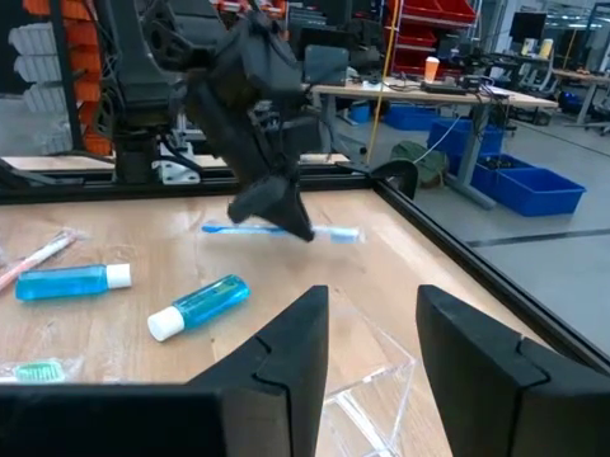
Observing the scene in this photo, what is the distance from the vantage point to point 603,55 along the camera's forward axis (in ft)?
15.407

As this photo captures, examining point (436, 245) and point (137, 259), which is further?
point (436, 245)

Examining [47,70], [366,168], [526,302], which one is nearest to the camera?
[526,302]

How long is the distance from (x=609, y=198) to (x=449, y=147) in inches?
55.63

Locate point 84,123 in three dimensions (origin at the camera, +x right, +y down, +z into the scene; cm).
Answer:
(-122.9, -58.7, 236.5)

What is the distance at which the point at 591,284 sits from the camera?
2006 millimetres

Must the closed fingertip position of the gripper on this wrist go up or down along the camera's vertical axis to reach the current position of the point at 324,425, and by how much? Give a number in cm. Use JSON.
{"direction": "down", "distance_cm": 12.0}

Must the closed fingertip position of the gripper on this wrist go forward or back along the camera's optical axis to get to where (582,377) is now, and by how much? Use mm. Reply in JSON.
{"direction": "back", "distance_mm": 51}

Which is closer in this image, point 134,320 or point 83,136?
point 134,320

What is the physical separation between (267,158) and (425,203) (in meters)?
2.487

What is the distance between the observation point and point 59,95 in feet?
7.632

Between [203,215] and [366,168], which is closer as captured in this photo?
[203,215]

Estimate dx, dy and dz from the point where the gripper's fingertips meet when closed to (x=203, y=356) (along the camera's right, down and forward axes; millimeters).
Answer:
(-99, 84, 228)

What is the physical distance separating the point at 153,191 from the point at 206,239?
0.139 metres

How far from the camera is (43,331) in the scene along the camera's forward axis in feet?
1.141

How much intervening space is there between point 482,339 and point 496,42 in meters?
5.631

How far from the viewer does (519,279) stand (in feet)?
6.574

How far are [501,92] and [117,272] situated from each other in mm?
2844

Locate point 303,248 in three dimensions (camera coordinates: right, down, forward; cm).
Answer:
(-0.1, 2.4, 50.1)

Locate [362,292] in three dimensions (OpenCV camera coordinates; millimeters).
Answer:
(62, 67, 428)

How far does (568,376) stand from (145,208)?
56.1cm

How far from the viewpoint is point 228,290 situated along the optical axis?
38.1cm

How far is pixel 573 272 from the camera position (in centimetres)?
210.4

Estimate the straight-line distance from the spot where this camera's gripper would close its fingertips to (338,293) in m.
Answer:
0.322

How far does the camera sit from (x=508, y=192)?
2.758 metres

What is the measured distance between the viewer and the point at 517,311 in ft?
1.325

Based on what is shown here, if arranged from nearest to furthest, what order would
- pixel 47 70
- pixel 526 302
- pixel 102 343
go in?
pixel 102 343 < pixel 526 302 < pixel 47 70
